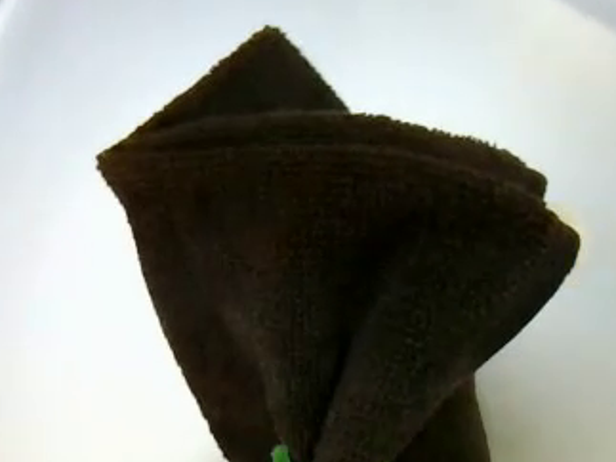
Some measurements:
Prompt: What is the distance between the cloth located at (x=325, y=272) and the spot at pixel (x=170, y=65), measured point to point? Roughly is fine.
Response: roughly 9 cm

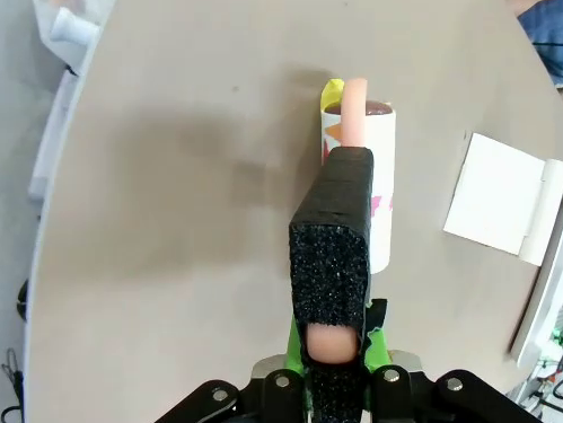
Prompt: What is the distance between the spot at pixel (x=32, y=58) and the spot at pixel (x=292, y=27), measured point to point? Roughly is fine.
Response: roughly 88 cm

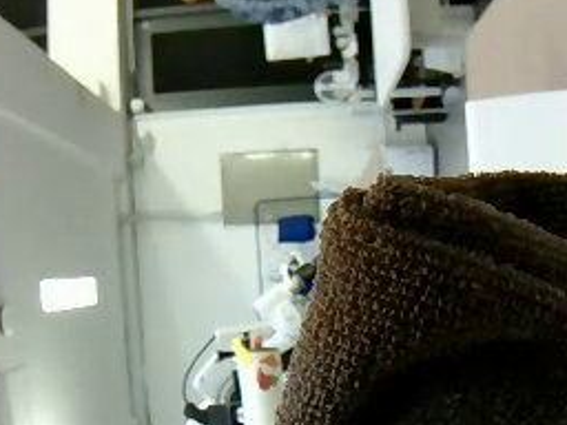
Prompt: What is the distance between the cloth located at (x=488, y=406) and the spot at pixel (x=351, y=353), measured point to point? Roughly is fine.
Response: roughly 2 cm

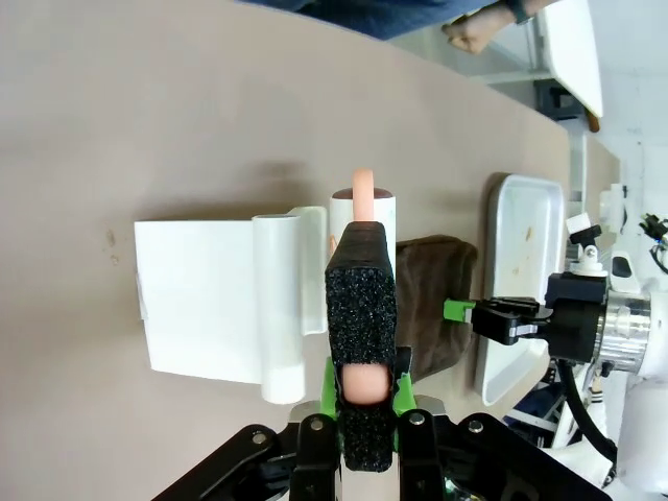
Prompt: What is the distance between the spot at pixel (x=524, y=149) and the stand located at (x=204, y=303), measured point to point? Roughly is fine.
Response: roughly 56 cm

